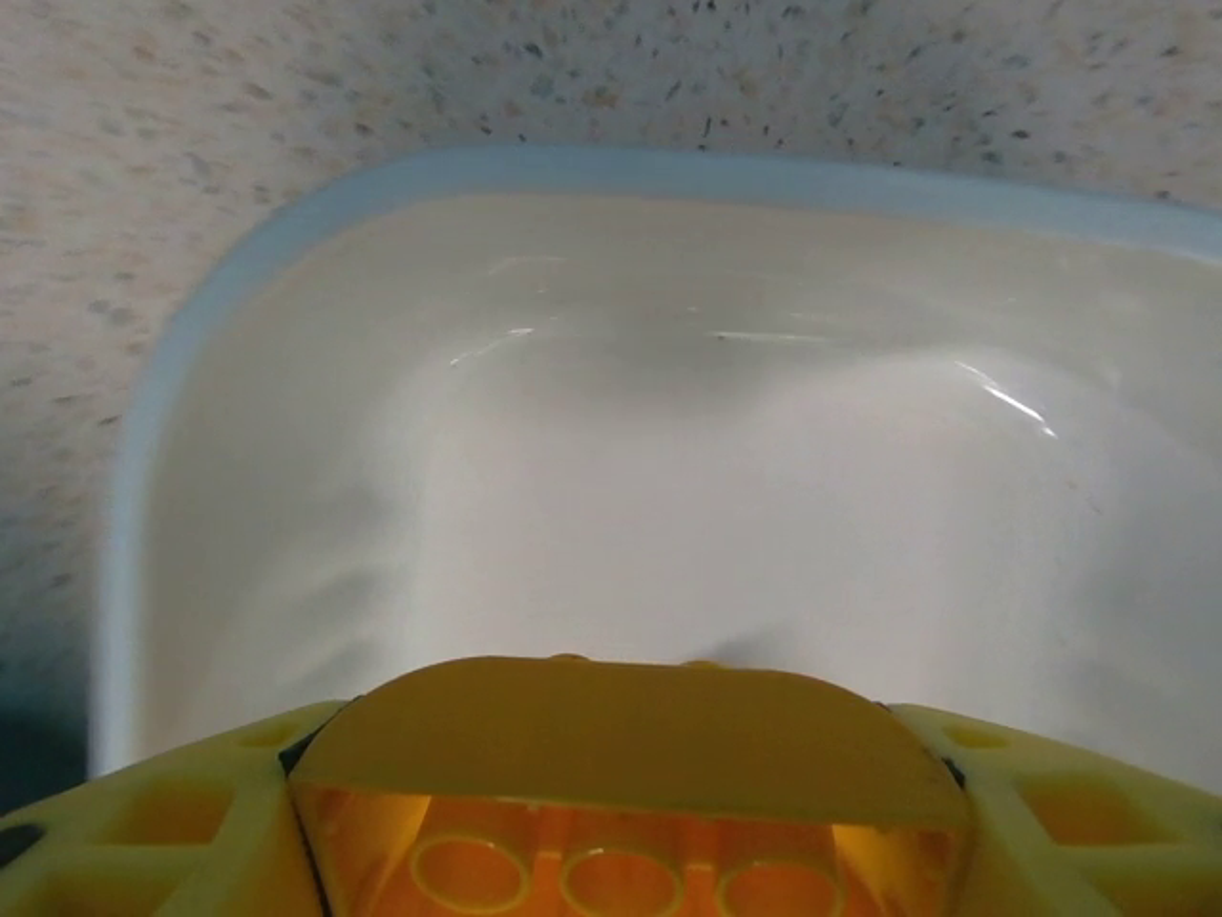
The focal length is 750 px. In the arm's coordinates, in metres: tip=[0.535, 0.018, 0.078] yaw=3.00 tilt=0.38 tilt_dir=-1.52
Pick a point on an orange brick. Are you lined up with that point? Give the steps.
Orange brick: at (621, 803)
Going straight down, the gripper lands at: (624, 743)
Offset right in the picture ≈ 0.001 m
Offset up in the picture ≈ 0.008 m (measured parallel to the ground, though from here the point appears below the landing spot)
Picture right, in the arm's axes = (cos(yaw), sin(yaw)) = (cos(3.00), sin(3.00)) = (-0.990, 0.141)
Picture up, in the arm's axes = (-sin(yaw), cos(yaw)) = (-0.141, -0.990)
Move = offset right · picture right + offset up · picture up = 0.001 · (-0.990, 0.141) + 0.008 · (-0.141, -0.990) = (-0.002, -0.008) m
Target = tip + move = (0.535, 0.018) + (-0.002, -0.008) = (0.533, 0.010) m
Length of the move = √((-0.002)² + (-0.008)²) = 0.008 m
Lined up (within 0.02 m)? 0.008 < 0.02, so yes
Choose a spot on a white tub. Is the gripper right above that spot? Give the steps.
White tub: at (632, 478)
Going straight down, the gripper lands at: (624, 743)
Offset right in the picture ≈ -0.003 m
Offset up in the picture ≈ 0.027 m
Picture right, in the arm's axes = (cos(yaw), sin(yaw)) = (cos(3.00), sin(3.00)) = (-0.990, 0.141)
Picture up, in the arm's axes = (-sin(yaw), cos(yaw)) = (-0.141, -0.990)
Move = offset right · picture right + offset up · picture up = -0.003 · (-0.990, 0.141) + 0.027 · (-0.141, -0.990) = (-0.001, -0.027) m
Target = tip + move = (0.535, 0.018) + (-0.001, -0.027) = (0.534, -0.009) m
Length of the move = √((-0.001)² + (-0.027)²) = 0.027 m
Lined up (within 0.02 m)? 0.027 ≥ 0.02, so no
